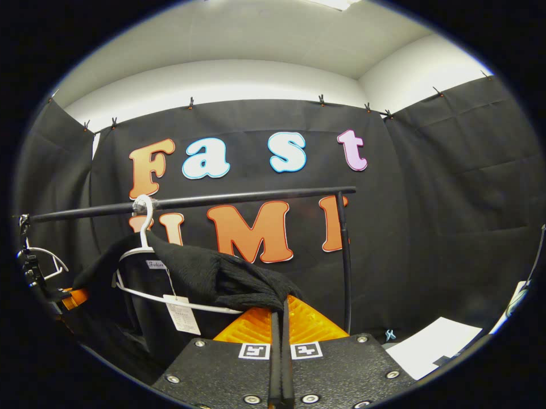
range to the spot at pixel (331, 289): 86 cm
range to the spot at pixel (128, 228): 73 cm
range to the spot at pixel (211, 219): 80 cm
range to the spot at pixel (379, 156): 103 cm
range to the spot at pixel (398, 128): 107 cm
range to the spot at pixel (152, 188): 79 cm
